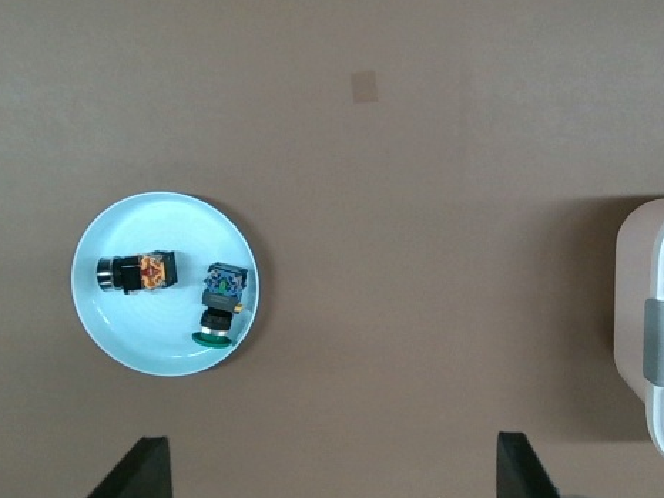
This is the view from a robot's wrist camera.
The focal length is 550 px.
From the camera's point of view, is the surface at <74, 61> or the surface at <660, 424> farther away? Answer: The surface at <74, 61>, by depth.
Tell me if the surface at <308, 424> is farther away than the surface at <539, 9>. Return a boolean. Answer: true
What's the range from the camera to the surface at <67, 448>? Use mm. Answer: The surface at <67, 448> sits about 611 mm away.
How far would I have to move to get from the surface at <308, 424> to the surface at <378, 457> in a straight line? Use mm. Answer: Best guess: 82 mm.
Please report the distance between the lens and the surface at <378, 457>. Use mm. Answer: Somewhere near 584 mm.
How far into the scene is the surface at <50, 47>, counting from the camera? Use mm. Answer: That's 550 mm.
